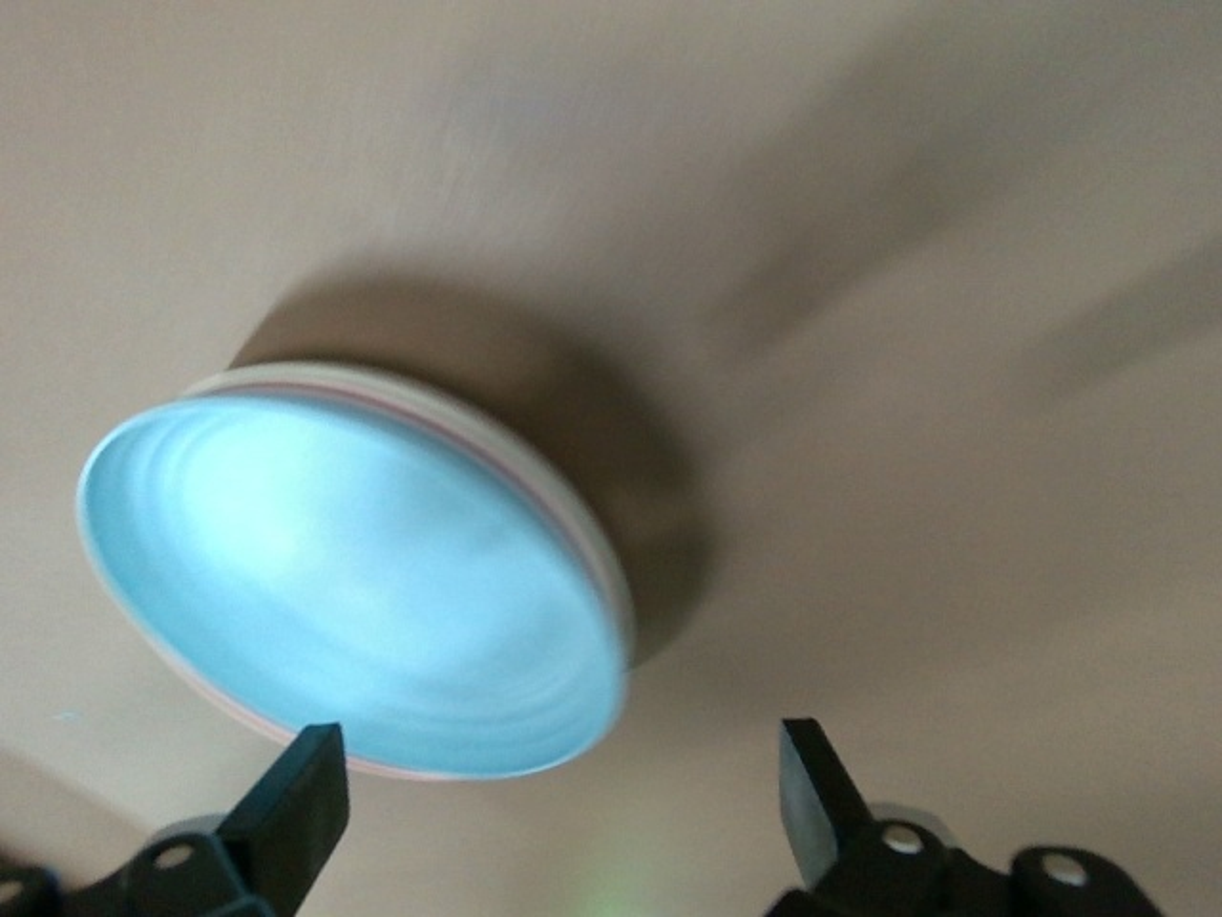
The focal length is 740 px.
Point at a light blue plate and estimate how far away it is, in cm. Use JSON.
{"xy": [333, 562], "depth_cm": 28.5}
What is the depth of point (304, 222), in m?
0.229
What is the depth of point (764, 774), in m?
0.338
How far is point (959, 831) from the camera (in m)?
0.332
